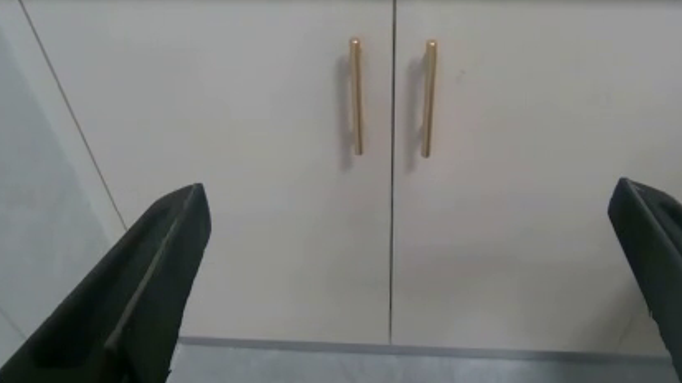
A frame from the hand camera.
Q1. Checking: how far is point (x=568, y=316) from my camera right now?
A1. It's 88.8 centimeters away.

Q2. How far into the scene is the cabinet doors at (x=393, y=136), counting from the camera?
A2. The depth is 68.0 centimeters.

Q3. Could you work out the distance between the cabinet doors at (x=393, y=136) and point (x=615, y=284)?
A3. About 45.8 centimeters.

Q4. please estimate depth for point (x=615, y=284)
A4. Close to 82.6 centimeters.

Q5. I'd like to know the distance between point (x=568, y=316) and point (x=433, y=293).
A5. It comes to 24.6 centimeters.

Q6. Please give distance of point (x=131, y=210) from point (x=170, y=60).
A6. Close to 26.4 centimeters.

